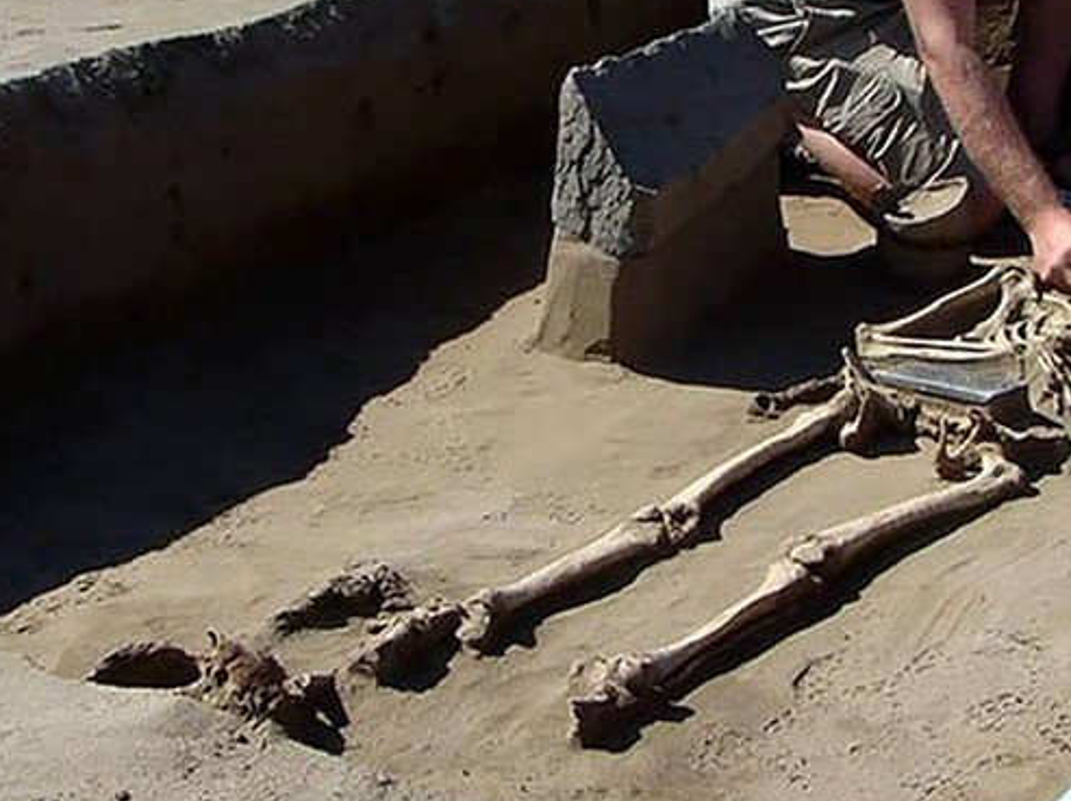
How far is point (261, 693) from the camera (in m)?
3.44
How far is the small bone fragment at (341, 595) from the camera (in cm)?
386.9
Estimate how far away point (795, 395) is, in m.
4.82
